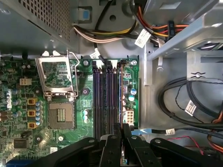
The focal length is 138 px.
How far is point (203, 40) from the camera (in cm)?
11.6
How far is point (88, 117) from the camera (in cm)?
21.1
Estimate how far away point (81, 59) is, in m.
0.208
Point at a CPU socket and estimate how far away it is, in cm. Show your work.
Pixel: (61, 112)
Endpoints: (48, 115), (73, 115)
Size in pixels = 73 - 48 = 25 px
Actual size ≈ 4.0 cm
Depth = focal length × actual size / size in pixels = 138 × 4.0 / 25 = 22.1 cm
